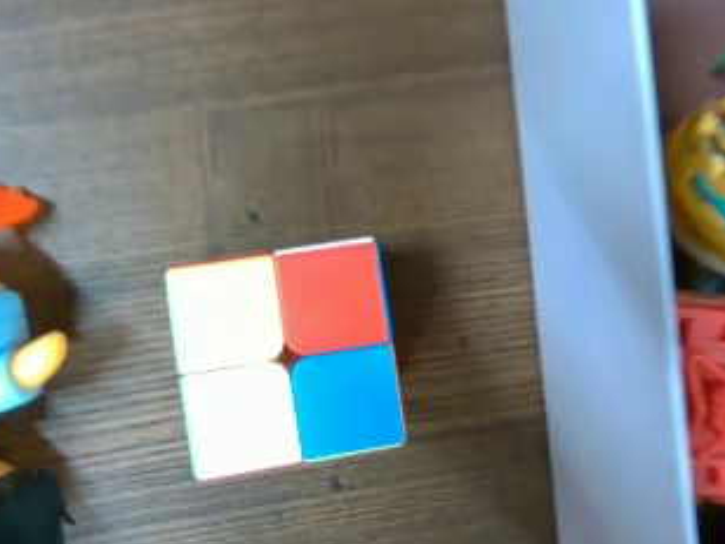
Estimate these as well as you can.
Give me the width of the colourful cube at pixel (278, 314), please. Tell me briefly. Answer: The real-world width of the colourful cube at pixel (278, 314) is close to 4.9 cm.
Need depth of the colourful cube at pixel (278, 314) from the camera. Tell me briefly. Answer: The estimated depth of the colourful cube at pixel (278, 314) from the camera is 18.0 cm.
